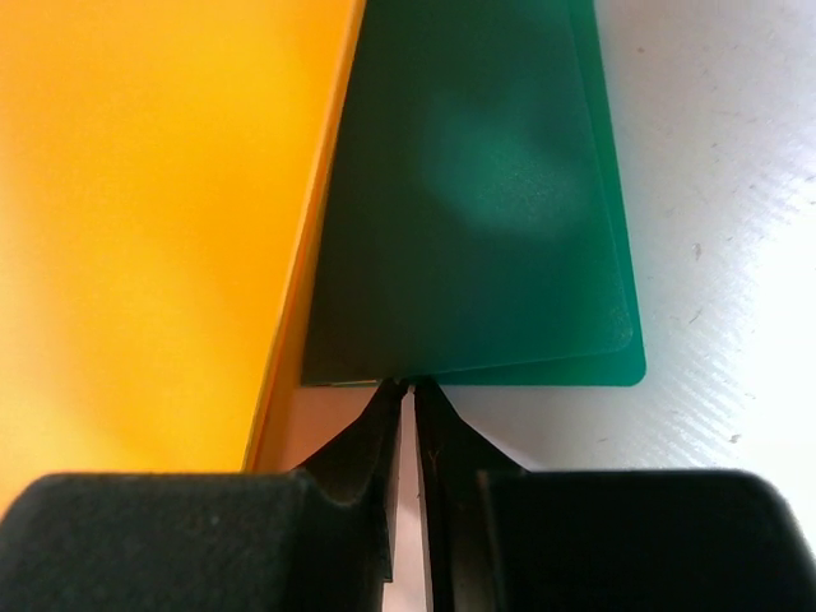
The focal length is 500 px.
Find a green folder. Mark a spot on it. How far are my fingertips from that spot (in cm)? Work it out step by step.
Where the fingertips would meet: pixel (407, 388), depth ≈ 14.9 cm
Green folder: pixel (474, 267), depth ≈ 12.3 cm
Ahead = object depth - fingertip depth = 12.3 - 14.9 = -2.6 cm
Right of the fingertips ≈ 1.7 cm
Down from the fingertips ≈ -3.4 cm
Total distance = sqrt(ahead^2 + right^2 + down^2) = sqrt((-2.6)^2 + 1.7^2 + (-3.4)^2) = 4.6 cm
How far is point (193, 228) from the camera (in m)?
0.144
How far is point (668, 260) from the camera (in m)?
0.108
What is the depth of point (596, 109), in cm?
10.6
